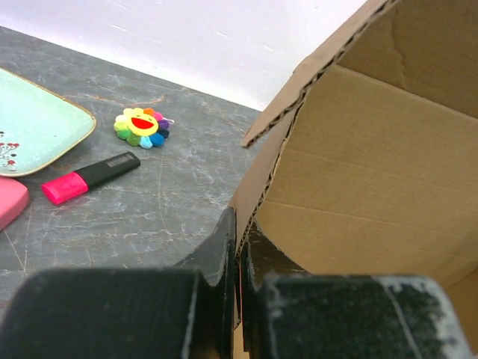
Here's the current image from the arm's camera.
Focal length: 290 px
What is the true length of the marker, not its size in pixels, in m?
Roughly 0.105 m.

To grasp the marker, what opening width is needed, in m?
Best guess: 0.025 m.

Width of the flower toy at (143,127) please. Answer in m.
Approximately 0.071 m.

